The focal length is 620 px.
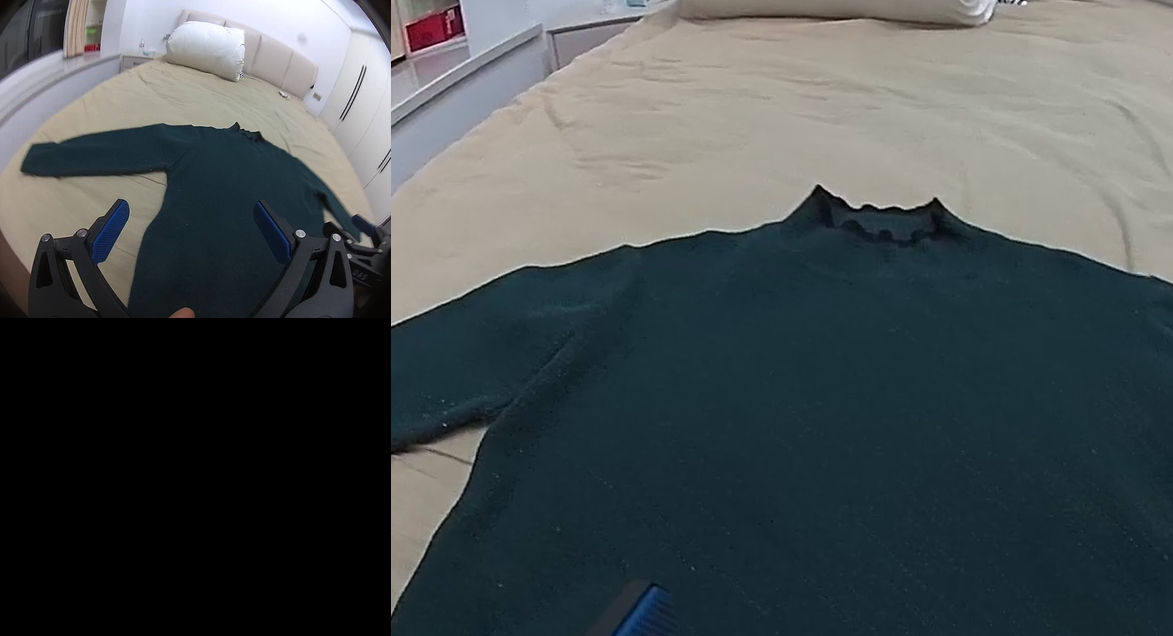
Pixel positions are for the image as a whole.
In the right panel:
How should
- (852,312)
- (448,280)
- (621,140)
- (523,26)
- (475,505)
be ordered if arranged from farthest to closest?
(523,26)
(621,140)
(448,280)
(852,312)
(475,505)

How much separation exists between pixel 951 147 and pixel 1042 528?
0.464 metres

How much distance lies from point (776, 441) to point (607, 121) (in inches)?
23.80

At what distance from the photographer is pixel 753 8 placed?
1.172 m

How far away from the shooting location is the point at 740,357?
1.209ft

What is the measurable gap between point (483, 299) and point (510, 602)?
0.268 m

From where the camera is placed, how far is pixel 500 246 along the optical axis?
54.1 centimetres

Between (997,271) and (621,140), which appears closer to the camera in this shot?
(997,271)

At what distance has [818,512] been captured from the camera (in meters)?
0.286

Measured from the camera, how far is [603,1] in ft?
5.885

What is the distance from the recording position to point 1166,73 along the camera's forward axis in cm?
90.4

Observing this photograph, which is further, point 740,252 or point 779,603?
point 740,252

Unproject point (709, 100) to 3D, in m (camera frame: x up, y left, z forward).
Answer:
(0.290, 0.107, 0.793)

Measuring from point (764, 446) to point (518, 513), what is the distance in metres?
0.143

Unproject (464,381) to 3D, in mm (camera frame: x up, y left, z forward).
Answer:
(-35, 225, 389)

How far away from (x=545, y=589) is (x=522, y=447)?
0.304 feet

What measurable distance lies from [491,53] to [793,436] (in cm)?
184.5

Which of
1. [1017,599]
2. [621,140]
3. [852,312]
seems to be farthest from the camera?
[621,140]

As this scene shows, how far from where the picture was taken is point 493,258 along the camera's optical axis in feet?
1.730

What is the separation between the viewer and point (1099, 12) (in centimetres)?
131.0

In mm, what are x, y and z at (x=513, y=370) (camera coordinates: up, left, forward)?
(-29, 183, 389)

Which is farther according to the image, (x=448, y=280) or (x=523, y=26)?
(x=523, y=26)

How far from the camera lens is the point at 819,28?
3.629 feet
